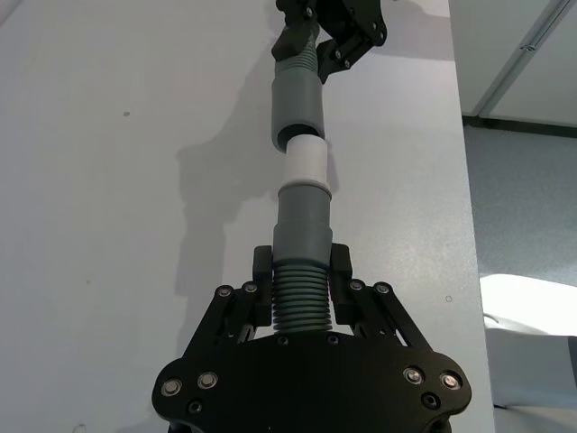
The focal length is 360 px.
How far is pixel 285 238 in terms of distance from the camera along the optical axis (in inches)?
6.58

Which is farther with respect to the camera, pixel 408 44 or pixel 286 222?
pixel 408 44

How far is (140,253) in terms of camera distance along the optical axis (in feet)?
0.782

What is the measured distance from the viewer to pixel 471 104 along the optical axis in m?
1.274

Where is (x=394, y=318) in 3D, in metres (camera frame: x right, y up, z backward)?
(0.042, -0.040, -0.139)

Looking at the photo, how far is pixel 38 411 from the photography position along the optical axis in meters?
0.180

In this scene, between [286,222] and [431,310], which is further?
[431,310]

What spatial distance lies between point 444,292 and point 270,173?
0.535 ft

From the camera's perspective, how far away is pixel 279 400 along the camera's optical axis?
0.325ft

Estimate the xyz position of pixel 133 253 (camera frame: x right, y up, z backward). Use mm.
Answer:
(-103, -24, -237)

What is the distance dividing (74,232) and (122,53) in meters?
0.202

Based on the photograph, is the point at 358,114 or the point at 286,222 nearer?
the point at 286,222

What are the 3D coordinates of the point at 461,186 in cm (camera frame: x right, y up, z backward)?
(14.8, 2.7, -30.2)

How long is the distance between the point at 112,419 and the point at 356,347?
5.85 inches

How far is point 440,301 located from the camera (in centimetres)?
25.4

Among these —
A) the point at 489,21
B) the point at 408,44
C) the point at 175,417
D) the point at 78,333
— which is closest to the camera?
the point at 175,417

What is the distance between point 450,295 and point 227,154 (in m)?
0.206

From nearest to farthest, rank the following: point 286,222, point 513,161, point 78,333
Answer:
point 286,222 → point 78,333 → point 513,161

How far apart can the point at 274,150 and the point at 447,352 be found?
0.204 m

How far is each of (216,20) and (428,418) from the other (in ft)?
1.424

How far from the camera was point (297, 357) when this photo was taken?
0.112 metres

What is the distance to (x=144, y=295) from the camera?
224 mm

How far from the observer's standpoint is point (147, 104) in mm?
314
